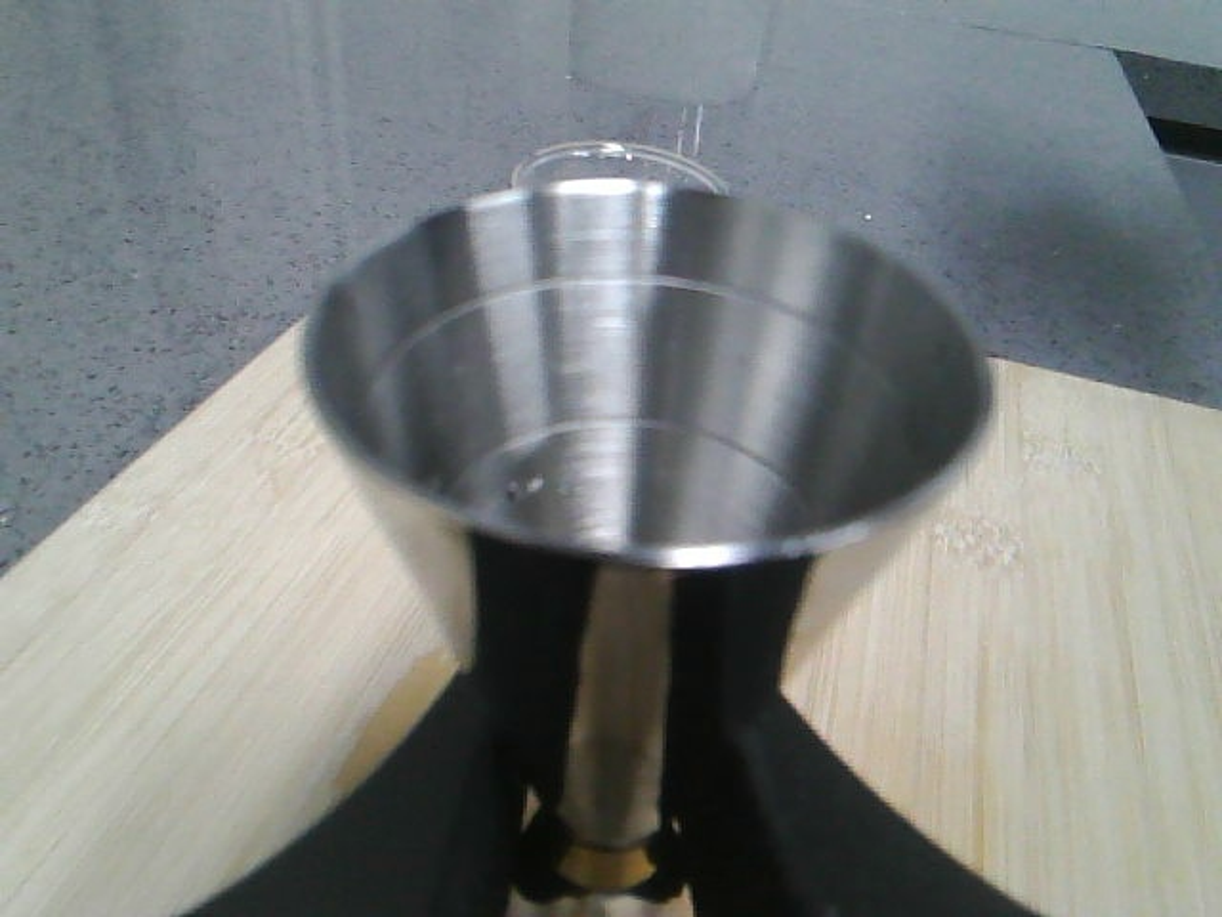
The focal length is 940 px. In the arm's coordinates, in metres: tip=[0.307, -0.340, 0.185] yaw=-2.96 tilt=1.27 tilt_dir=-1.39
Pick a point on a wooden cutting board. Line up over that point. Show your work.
Wooden cutting board: pixel (218, 644)
Going straight down, the gripper lands at: (588, 891)
Error right in the image ≈ -0.071 m
Error up in the image ≈ 0.044 m
Image right, in the arm's axes = (cos(yaw), sin(yaw)) = (cos(-2.96), sin(-2.96)) = (-0.984, -0.181)
Image up, in the arm's axes = (-sin(yaw), cos(yaw)) = (0.181, -0.984)
Move = error right × image right + error up × image up = -0.071 × (-0.984, -0.181) + 0.044 × (0.181, -0.984) = (0.078, -0.030) m
Target = tip + move = (0.307, -0.340) + (0.078, -0.030) = (0.385, -0.370) m
Distance to move = √(0.078² + (-0.030)²) = 0.084 m
Lined up before moving (within 0.02 m)? 0.084 ≥ 0.02, so no
